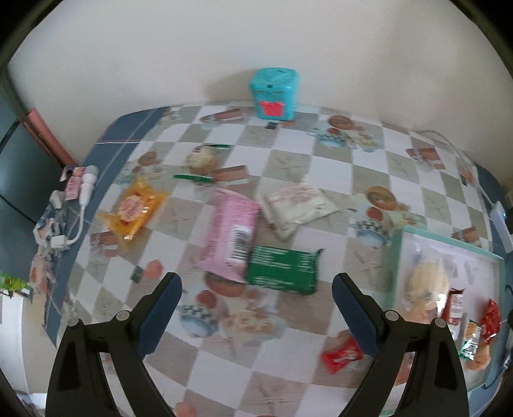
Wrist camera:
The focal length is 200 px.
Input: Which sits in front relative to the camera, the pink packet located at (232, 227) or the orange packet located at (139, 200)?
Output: The pink packet
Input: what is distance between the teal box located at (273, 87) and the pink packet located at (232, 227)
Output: 238 mm
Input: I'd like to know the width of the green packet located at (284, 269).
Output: 43 mm
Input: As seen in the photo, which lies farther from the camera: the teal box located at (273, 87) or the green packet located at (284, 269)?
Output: The teal box
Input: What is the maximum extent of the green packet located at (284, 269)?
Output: 71 mm
